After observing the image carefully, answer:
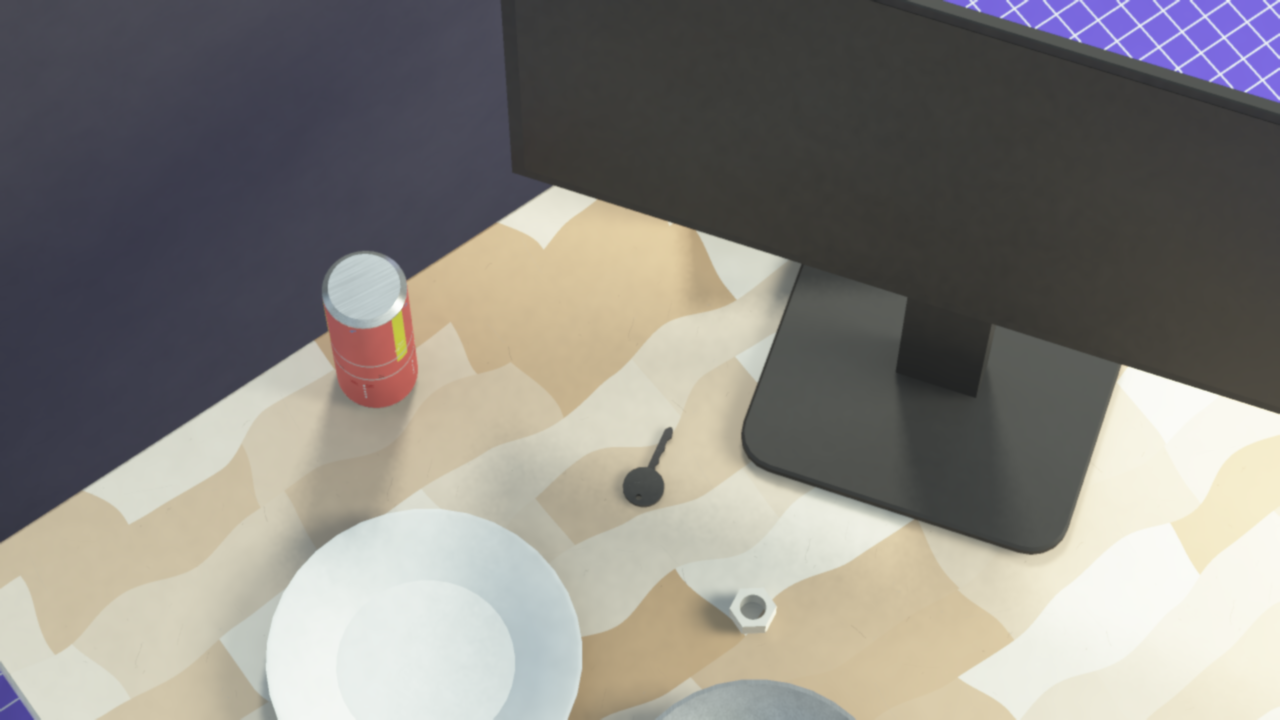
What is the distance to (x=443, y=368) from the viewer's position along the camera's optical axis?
241.1cm

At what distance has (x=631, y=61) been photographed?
2.117 meters

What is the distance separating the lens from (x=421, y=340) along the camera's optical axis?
2419 millimetres

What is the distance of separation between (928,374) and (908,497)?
0.271 feet

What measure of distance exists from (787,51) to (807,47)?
0.016m

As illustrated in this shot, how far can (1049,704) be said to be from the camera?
7.603ft

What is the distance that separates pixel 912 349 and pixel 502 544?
29.0 centimetres

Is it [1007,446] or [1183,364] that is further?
[1007,446]

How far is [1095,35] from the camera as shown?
3444 mm

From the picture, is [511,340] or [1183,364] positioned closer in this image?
[1183,364]

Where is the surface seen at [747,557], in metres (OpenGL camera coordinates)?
(0.069, -0.126, -2.357)

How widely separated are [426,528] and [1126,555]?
44.8cm

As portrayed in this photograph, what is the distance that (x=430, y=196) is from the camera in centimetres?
311.8

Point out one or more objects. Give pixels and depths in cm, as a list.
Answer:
- monitor [932, 212]: 215.6 cm
- nut [757, 598]: 233.7 cm

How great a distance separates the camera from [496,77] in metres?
3.016

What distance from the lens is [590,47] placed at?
2118 millimetres

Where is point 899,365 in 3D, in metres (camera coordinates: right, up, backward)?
(0.168, -0.004, -2.387)

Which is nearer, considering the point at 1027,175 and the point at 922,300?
the point at 1027,175
